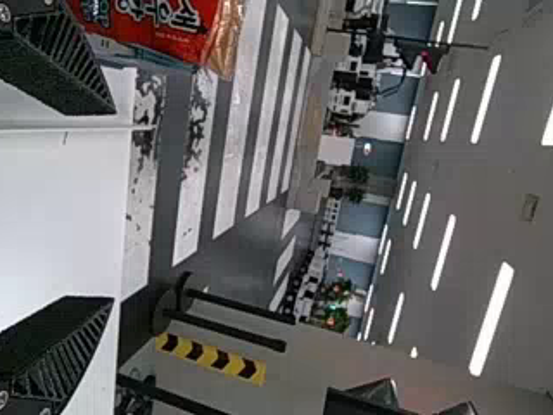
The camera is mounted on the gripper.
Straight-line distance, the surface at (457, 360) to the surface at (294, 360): 10 ft.
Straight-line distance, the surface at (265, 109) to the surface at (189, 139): 6 ft.
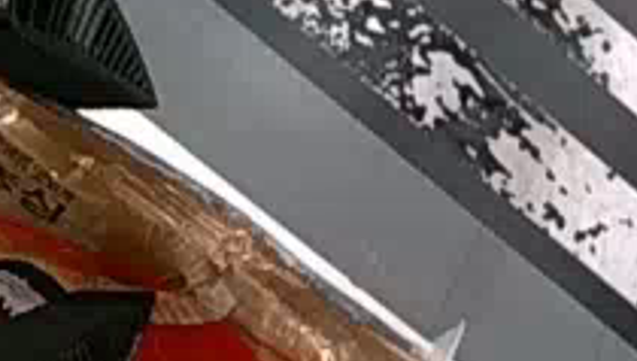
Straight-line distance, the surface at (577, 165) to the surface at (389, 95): 2 ft.
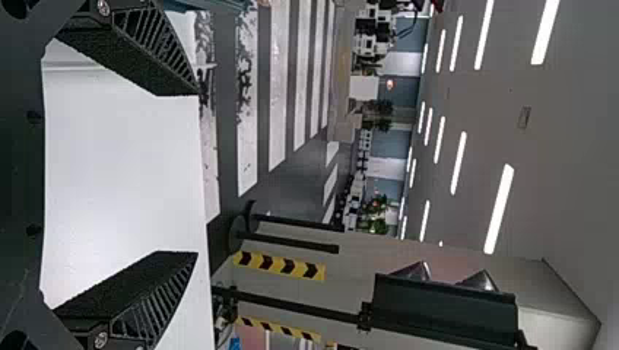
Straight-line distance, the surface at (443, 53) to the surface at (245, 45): 28 ft.
